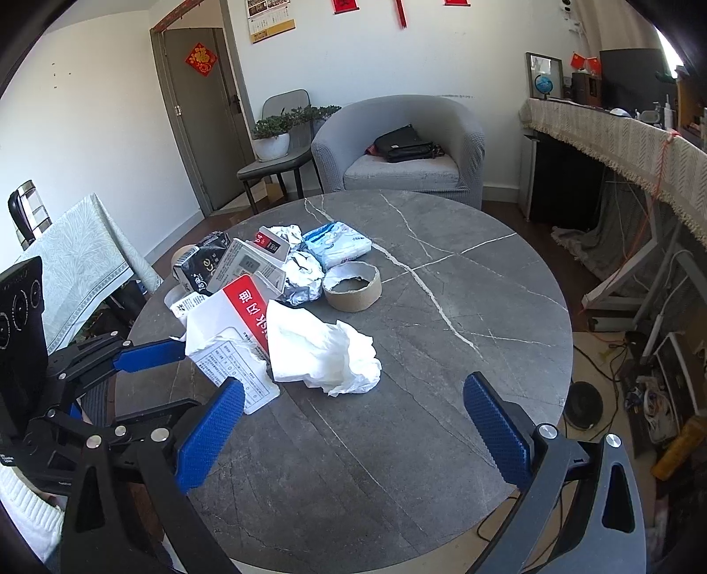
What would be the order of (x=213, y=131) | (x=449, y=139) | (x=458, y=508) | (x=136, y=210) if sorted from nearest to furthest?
(x=458, y=508) < (x=449, y=139) < (x=136, y=210) < (x=213, y=131)

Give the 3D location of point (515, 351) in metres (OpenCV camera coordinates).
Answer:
(0.114, 0.038, 0.163)

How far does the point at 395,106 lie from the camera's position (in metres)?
1.191

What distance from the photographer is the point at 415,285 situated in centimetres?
23.3

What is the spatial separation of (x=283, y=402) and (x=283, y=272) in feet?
0.322

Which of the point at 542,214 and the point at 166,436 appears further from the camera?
the point at 542,214

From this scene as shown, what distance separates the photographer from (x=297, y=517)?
0.357 ft

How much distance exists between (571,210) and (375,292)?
1530 mm

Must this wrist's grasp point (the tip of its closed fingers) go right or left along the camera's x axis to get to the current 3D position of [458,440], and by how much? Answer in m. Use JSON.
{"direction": "right", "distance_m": 0.058}

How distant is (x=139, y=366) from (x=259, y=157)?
5.015 ft

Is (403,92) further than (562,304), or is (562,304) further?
(403,92)

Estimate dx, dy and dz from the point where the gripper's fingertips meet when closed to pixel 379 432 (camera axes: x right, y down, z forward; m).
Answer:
(0.014, 0.042, 0.014)

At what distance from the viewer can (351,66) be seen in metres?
1.143

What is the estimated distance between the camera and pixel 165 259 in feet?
5.675

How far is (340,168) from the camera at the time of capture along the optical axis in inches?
40.83

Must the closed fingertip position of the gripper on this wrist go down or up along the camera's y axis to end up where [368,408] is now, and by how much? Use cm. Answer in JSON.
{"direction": "down", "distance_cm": 3.1}

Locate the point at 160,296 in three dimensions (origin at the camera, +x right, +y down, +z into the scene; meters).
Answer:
(-0.262, -0.002, 0.303)

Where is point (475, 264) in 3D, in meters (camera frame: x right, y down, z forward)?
(0.118, -0.032, 0.241)

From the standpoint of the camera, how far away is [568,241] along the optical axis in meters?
1.018

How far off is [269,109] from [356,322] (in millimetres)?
1764

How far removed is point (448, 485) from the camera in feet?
0.365

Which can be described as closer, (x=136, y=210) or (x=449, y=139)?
(x=449, y=139)

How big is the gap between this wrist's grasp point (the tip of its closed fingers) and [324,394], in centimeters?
5.2

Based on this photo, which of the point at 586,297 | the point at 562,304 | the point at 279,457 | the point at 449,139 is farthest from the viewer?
the point at 449,139

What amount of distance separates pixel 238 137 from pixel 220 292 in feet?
9.692

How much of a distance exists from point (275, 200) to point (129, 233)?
1.198 metres

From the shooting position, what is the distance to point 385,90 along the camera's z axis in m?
1.212
